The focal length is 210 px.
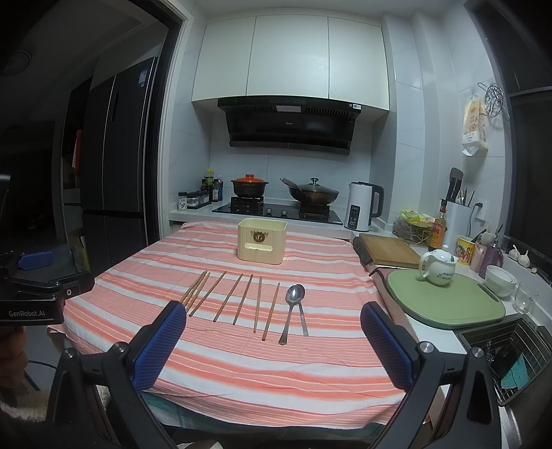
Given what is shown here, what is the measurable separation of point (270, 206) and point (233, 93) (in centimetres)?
79.0

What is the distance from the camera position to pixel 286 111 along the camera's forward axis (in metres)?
1.155

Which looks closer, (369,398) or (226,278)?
(369,398)

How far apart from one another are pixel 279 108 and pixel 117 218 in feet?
4.117

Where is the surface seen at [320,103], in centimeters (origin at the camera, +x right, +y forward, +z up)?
(27.5, 101.3, 77.0)

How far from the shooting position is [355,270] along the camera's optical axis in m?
0.675

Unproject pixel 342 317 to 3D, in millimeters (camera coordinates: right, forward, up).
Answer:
(161, 447, -183)

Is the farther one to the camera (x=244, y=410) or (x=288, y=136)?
(x=288, y=136)

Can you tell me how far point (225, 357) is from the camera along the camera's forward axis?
0.318m

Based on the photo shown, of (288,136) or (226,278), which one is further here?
(288,136)

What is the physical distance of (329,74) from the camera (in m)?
0.917

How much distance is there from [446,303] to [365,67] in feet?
4.162

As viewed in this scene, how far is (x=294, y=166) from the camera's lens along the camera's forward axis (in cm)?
146.9

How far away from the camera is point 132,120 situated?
91.1 centimetres

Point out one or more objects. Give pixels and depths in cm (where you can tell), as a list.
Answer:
- wooden cutting board [388,250]: 67.1 cm
- sink rack [511,359]
- white teapot [438,268]: 42.2 cm
- green mat [445,304]: 35.3 cm
- chopsticks [242,299]: 49.6 cm

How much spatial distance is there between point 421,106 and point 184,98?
4.539ft

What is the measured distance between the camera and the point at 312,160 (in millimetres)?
1434

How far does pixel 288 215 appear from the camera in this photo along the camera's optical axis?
1168 mm
